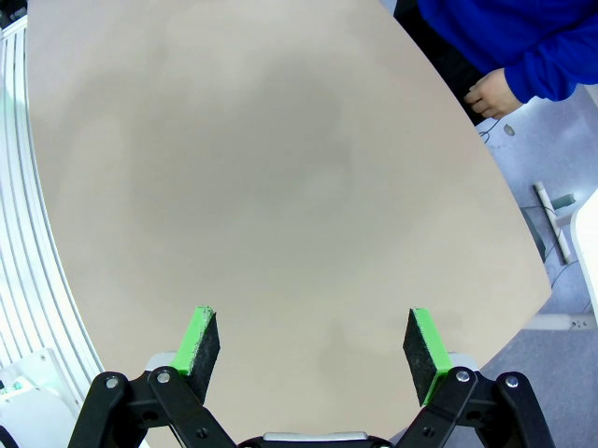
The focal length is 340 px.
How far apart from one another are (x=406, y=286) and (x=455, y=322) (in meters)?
0.087

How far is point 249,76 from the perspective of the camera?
1.381ft

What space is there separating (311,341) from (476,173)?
1.095ft

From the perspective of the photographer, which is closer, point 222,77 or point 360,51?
point 222,77

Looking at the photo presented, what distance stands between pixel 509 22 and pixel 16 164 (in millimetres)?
949

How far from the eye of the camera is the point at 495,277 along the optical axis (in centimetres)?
42.1

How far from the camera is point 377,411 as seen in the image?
35.8cm

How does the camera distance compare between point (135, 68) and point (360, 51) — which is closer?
point (135, 68)

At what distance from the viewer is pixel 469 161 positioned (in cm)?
45.2

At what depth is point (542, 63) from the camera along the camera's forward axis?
0.440 m

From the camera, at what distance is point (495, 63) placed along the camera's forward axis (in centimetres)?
54.3

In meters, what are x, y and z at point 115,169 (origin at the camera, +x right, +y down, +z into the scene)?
(-0.222, -0.074, 0.366)

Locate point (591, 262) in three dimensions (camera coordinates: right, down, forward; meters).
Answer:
(0.573, 0.063, 0.490)

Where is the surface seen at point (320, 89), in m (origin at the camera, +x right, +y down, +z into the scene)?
(0.027, -0.191, 0.433)

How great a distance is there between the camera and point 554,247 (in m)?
1.522

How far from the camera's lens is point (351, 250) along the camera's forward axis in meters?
0.393

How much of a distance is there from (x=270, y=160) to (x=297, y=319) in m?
0.188

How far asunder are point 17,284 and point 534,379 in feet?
6.702

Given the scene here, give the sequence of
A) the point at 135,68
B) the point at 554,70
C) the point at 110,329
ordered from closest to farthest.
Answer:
the point at 110,329 < the point at 135,68 < the point at 554,70

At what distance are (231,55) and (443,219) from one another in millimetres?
365

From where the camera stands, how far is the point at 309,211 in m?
0.394

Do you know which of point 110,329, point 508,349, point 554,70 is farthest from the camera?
point 508,349

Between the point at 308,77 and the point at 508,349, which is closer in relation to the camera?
the point at 308,77
